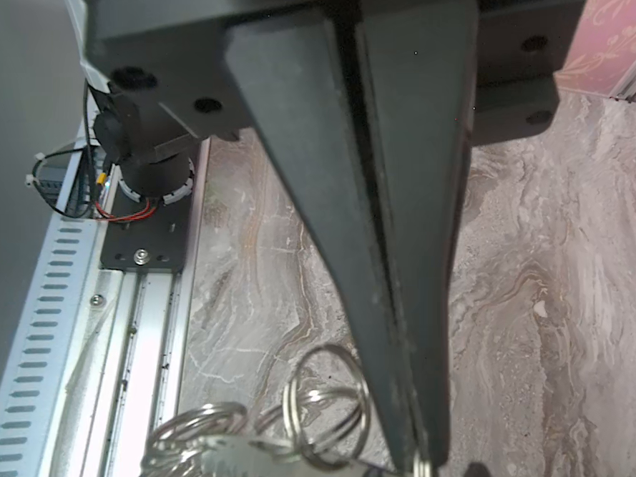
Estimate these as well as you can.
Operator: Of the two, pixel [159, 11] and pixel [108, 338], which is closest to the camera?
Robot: Pixel [159, 11].
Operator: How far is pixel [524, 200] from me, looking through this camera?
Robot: 62.5 cm.
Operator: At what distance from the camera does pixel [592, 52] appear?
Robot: 76.6 cm.
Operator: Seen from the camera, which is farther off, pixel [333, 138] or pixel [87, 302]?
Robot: Pixel [87, 302].
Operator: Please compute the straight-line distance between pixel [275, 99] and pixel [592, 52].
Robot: 88.9 cm.
